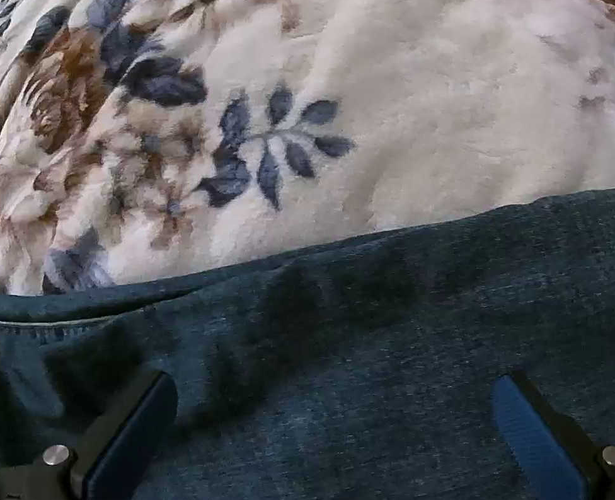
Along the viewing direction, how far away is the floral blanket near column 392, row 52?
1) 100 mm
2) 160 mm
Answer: 2
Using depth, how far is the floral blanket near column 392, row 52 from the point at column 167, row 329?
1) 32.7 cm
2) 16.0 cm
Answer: 2
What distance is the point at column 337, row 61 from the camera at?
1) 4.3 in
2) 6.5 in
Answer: 2
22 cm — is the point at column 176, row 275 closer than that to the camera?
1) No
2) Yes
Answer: 2
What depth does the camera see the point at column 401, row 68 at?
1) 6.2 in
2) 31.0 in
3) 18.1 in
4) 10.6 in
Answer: 1
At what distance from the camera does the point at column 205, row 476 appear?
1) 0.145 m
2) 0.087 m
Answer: 1
